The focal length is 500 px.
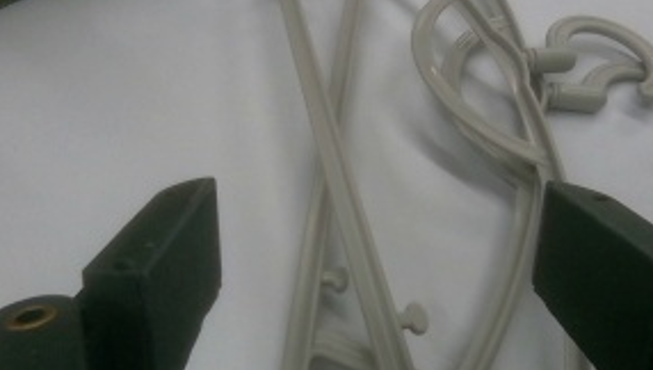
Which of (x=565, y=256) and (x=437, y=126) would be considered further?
(x=437, y=126)

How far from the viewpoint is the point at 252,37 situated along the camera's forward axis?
0.29 meters

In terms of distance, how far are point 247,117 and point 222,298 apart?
0.320 feet

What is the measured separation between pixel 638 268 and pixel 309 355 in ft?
0.42

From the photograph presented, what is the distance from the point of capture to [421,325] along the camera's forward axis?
186 mm

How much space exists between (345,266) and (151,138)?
0.12 metres

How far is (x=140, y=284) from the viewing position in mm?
67

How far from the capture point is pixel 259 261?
0.677 ft

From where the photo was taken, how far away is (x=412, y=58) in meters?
0.27

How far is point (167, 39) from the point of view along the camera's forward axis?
0.29m

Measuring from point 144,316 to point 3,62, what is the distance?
0.29m

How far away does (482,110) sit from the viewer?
0.813ft

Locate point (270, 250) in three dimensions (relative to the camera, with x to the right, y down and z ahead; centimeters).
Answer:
(-2.3, 2.7, 20.9)

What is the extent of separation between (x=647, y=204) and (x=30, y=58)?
33.4cm

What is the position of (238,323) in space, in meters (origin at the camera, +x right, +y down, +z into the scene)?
(-0.034, 0.053, 0.192)

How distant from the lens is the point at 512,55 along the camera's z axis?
0.872 ft

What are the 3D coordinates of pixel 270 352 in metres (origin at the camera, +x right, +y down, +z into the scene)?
(-0.020, 0.062, 0.184)

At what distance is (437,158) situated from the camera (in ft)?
0.76

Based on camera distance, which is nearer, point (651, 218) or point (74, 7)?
point (651, 218)

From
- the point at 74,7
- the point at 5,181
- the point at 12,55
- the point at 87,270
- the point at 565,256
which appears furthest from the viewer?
the point at 74,7

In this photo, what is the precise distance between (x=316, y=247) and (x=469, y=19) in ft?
0.56

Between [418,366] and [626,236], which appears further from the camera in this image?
[418,366]

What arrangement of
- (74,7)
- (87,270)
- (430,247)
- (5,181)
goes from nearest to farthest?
(87,270) < (430,247) < (5,181) < (74,7)
